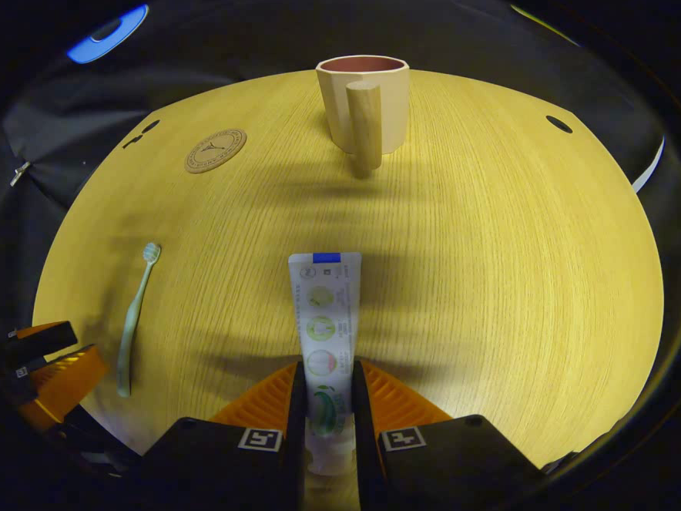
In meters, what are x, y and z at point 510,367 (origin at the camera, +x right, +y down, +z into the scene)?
(0.120, 0.087, 0.125)

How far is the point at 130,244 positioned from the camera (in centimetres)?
21.5

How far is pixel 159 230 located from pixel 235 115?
0.237 m

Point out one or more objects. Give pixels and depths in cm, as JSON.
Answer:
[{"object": "coaster", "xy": [216, 150], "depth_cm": 26.1}, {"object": "toothpaste tube", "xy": [325, 311], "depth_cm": 11.7}, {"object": "cup", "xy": [364, 105], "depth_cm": 13.2}, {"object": "wooden desktop", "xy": [488, 266], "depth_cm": 16.0}]

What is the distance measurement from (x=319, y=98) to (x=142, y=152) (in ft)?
1.156

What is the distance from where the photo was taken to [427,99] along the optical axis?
0.268m

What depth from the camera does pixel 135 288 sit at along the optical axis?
18.8 centimetres

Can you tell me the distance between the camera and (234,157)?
249mm

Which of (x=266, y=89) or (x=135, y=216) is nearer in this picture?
(x=135, y=216)

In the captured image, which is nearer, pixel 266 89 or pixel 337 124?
pixel 337 124

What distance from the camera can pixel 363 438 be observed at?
0.067 m

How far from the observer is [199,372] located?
149 mm

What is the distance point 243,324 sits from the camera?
0.163m

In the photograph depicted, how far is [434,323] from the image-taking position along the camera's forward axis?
0.148 metres

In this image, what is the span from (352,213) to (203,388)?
197 mm

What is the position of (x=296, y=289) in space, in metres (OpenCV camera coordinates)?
(-0.021, 0.018, 0.115)

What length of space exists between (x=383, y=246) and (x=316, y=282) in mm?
78

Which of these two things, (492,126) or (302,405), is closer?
(302,405)
